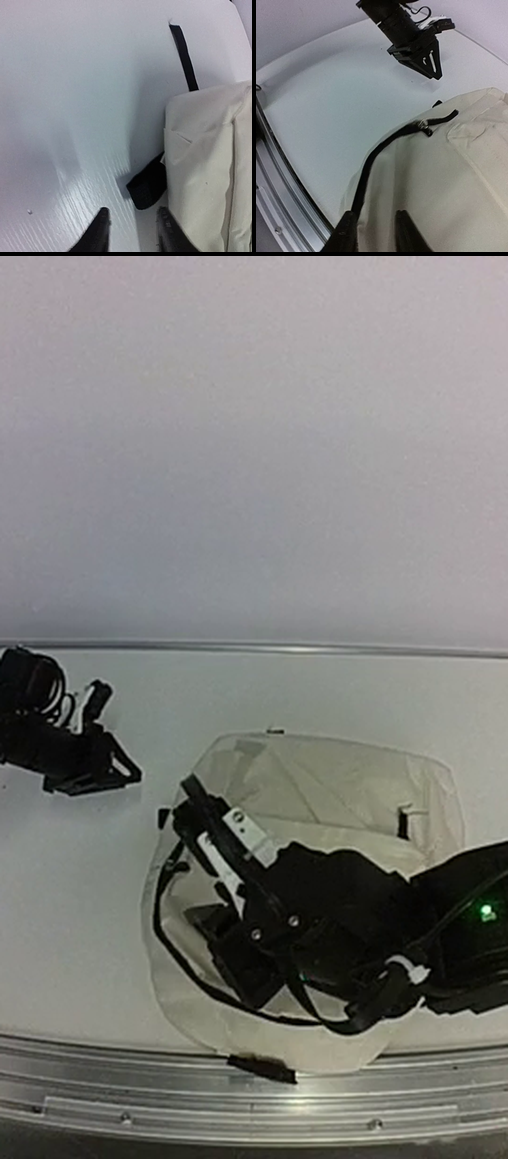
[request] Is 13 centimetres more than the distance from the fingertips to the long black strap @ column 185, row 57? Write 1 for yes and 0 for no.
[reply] 0
